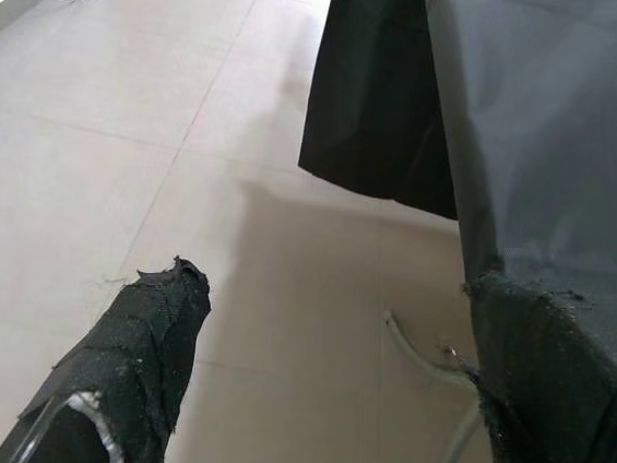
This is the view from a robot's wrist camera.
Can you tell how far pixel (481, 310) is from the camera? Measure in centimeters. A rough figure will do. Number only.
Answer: 10
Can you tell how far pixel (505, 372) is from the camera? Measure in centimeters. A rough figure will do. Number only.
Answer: 9
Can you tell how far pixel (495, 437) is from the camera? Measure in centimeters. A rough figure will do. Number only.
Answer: 8
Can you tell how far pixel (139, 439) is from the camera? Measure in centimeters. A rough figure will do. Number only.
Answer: 7
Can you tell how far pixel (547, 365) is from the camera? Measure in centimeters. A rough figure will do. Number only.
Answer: 7
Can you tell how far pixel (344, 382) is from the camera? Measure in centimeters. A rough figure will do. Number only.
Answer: 81
